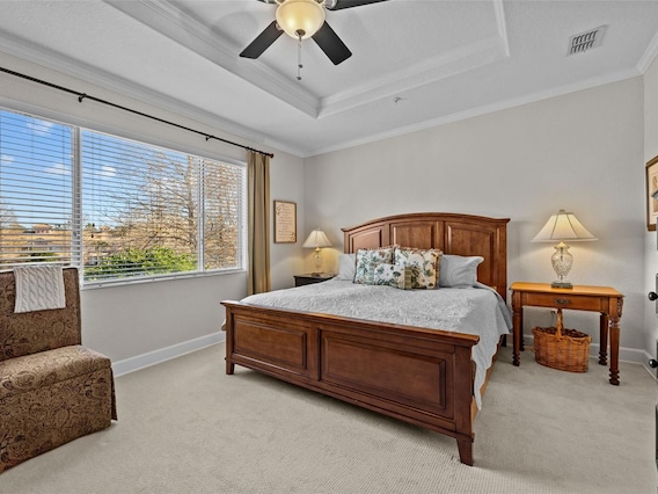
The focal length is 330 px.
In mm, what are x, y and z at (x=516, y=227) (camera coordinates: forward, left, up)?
(3736, -2060, 212)

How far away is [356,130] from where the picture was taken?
14.6ft

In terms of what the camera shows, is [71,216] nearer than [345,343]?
No

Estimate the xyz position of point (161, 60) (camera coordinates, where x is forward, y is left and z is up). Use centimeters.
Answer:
(267, 137, 152)

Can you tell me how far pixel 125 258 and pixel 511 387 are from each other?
3.60 m

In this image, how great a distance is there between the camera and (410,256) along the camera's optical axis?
3501 millimetres

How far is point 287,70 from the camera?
320cm

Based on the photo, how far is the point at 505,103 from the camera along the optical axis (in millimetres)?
3734

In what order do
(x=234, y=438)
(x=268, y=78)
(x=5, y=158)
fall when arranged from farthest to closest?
(x=268, y=78), (x=5, y=158), (x=234, y=438)

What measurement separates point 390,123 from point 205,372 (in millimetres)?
3556

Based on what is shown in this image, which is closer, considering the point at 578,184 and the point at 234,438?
the point at 234,438

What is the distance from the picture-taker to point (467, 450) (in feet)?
5.92

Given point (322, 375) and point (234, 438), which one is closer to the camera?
point (234, 438)

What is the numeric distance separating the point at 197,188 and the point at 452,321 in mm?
3107

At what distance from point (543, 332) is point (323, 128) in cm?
335

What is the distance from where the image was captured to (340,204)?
5067 millimetres

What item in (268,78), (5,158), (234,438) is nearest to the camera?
(234,438)

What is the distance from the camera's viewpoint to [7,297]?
7.00 ft

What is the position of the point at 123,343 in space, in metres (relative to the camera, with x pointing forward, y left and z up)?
(3.04, 1.93, -0.90)

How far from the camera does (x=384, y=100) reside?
3558mm

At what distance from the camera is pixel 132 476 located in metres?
1.69

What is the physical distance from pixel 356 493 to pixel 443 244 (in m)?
2.98

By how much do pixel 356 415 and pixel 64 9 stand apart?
3.31 meters
